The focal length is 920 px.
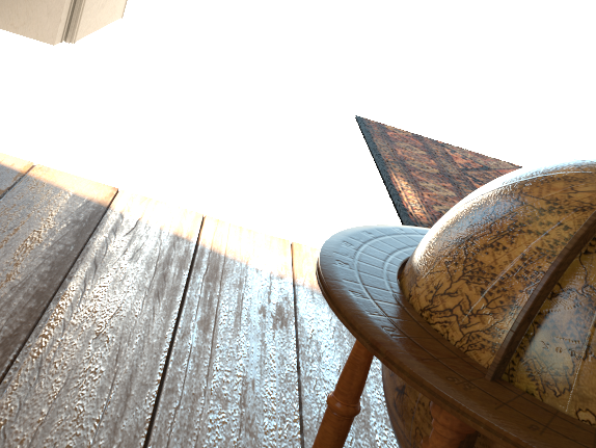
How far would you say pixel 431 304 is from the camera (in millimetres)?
1839

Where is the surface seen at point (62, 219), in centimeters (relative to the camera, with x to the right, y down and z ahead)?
(-116, -2, 446)

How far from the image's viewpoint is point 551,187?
1836 millimetres

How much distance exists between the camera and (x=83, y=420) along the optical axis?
2903mm

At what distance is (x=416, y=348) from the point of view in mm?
1669

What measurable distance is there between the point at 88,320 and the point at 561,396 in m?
2.30

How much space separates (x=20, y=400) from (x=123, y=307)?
3.03ft

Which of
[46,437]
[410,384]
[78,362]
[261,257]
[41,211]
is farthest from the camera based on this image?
[261,257]

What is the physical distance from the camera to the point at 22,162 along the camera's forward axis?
16.7 ft

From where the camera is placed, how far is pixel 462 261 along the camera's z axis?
1821mm

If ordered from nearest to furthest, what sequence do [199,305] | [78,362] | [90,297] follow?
1. [78,362]
2. [90,297]
3. [199,305]

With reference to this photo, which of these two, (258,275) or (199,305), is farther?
(258,275)

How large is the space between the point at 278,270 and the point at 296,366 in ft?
3.50

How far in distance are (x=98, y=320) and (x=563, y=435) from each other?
238 cm

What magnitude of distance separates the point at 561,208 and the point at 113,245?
2.93 m

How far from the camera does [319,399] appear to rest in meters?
3.58

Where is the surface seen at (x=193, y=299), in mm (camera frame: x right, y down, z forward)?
(-464, 336, 4081)

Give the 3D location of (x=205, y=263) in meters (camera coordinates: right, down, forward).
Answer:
(-0.46, 0.19, 4.55)

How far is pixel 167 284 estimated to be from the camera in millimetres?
4144

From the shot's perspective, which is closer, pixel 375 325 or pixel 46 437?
pixel 375 325

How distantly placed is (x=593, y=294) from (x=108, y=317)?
2368mm

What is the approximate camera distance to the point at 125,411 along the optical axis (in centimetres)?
304

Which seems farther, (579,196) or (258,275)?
(258,275)
